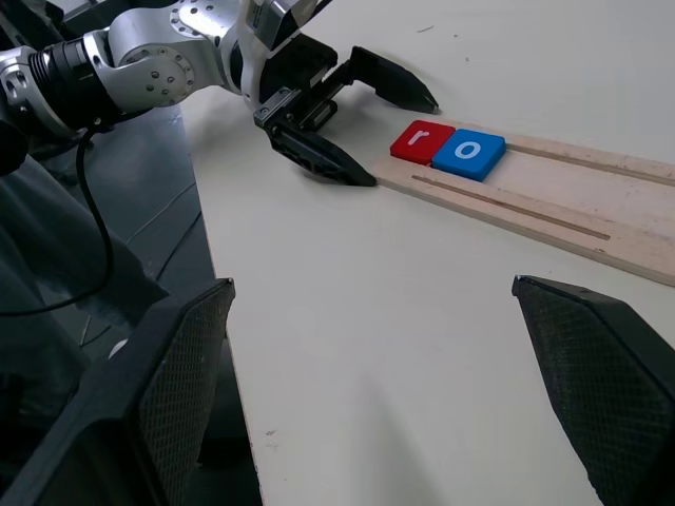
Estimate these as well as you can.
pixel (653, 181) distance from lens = 21.1 centimetres
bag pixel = no bag in this image
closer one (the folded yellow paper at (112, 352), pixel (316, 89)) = no folded yellow paper visible
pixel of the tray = (591, 206)
